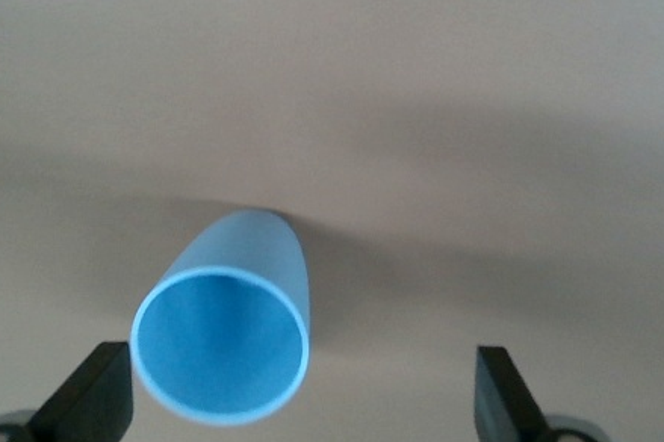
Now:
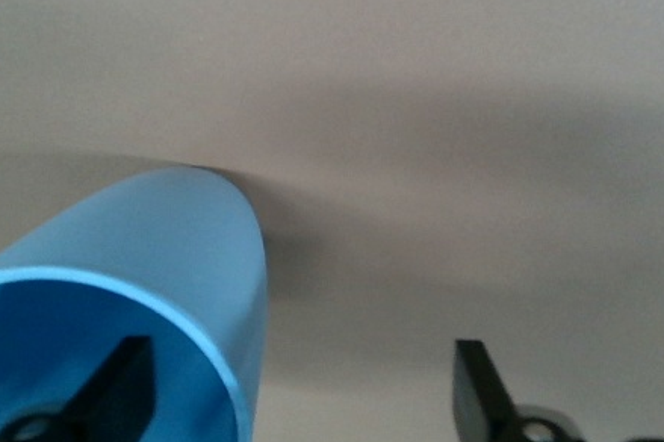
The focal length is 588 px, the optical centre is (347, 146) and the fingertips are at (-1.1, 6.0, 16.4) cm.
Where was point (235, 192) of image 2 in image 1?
[290, 230]
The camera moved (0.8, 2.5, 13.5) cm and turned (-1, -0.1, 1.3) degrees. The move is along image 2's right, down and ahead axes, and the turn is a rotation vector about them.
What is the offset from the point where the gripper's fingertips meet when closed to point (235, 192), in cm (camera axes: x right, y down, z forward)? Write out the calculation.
Same point in image 1: (290, 230)
Lens distortion: small
With the camera's turn undone = (290, 230) rotated by (1, 0.1, -1.3) degrees = (293, 221)
Parallax in x = 293 − 235 = 58 px
Pixels from centre = 293 − 347 = -54 px
Depth = (focal length × move right − pixels from centre × move ahead) / parallax = (588 × 0.8 − (-54) × 13.5) / 58 = (470.4 − (-729)) / 58 = 1199.4 / 58 = 20.7 cm
Right of the camera = (x − centre x) × depth / focal length = (235 − 347) × 20.7 / 588 = -3.9 cm
Down from the camera = (y − centre y) × depth / focal length = (192 − 146) × 20.7 / 588 = 1.6 cm
From the fingertips = (right, down, depth) − fingertips = (-3.9, 1.6, 20.7) − (-1.1, 6.0, 16.4) = (-2.8, -4.4, 4.3) cm
Would the fingertips close on that exact spot? no
